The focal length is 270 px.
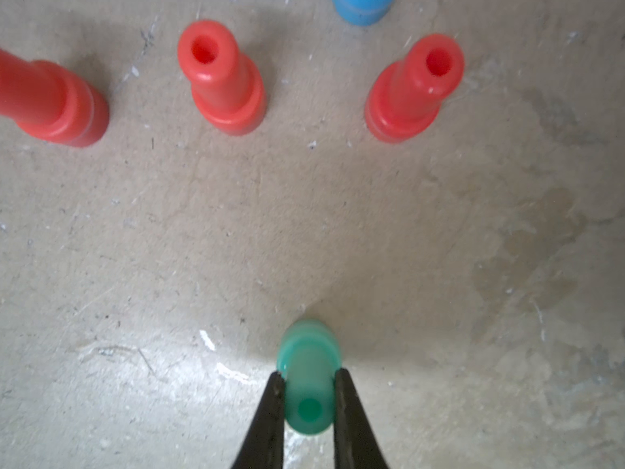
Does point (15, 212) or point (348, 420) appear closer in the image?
point (348, 420)

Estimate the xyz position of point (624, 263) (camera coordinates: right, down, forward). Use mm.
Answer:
(144, 13, 130)

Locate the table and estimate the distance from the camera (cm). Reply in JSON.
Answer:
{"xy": [465, 241], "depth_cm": 12.4}

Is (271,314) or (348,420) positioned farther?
(271,314)

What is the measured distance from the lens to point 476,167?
12.3cm

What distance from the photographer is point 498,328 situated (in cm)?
12.8

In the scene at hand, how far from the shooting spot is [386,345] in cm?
12.5

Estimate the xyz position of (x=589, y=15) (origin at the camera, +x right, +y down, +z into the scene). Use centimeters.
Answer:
(12.0, -8.9, 12.1)

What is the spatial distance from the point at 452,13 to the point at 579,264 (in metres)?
0.119

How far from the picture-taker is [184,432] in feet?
0.400

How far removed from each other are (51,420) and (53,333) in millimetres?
36

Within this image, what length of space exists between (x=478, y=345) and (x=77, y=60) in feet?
0.684

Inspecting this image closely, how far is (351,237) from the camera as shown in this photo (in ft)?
0.397

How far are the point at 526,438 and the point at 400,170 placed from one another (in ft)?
0.433

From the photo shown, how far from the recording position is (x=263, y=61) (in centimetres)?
11.4

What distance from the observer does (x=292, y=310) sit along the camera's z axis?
0.121m

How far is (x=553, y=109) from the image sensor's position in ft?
0.404

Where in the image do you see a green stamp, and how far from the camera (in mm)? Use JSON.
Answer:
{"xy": [309, 346], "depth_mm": 103}

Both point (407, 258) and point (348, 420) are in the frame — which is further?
point (407, 258)
